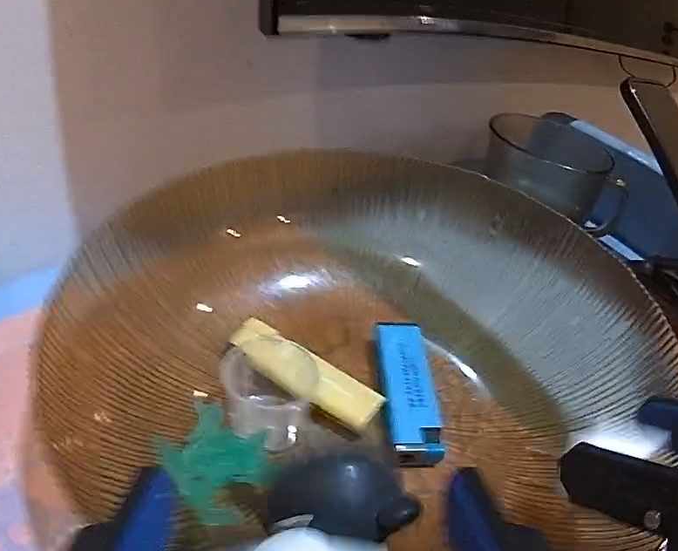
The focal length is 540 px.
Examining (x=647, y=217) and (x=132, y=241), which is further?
(x=647, y=217)

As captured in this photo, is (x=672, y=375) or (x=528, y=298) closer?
(x=672, y=375)

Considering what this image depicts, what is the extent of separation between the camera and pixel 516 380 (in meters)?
0.266

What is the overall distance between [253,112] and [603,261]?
25.1 centimetres

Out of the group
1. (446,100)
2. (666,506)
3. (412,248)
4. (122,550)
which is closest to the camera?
(122,550)

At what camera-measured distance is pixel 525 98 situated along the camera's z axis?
0.532 metres

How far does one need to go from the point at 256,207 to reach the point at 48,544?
197mm

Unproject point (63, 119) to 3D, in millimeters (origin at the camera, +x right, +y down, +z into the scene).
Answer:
(-166, -100, 288)

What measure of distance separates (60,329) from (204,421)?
0.238 feet

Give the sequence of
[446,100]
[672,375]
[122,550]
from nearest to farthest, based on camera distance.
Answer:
[122,550] → [672,375] → [446,100]

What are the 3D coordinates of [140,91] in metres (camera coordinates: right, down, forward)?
(-0.123, -0.119, 0.310)

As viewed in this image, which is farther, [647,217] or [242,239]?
[647,217]

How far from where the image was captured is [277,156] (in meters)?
0.293

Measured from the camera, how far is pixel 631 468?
0.128m

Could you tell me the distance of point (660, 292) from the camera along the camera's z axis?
1.246 ft

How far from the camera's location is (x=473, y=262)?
0.305 m

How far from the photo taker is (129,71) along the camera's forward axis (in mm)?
299

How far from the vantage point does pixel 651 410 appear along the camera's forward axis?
169 millimetres

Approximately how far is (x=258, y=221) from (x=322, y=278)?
4.7 cm

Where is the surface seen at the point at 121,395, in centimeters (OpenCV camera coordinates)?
(-8.6, 4.6, 19.5)

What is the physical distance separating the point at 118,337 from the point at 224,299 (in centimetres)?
6.5

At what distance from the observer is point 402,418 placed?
0.682 feet

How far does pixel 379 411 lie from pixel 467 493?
0.466 feet
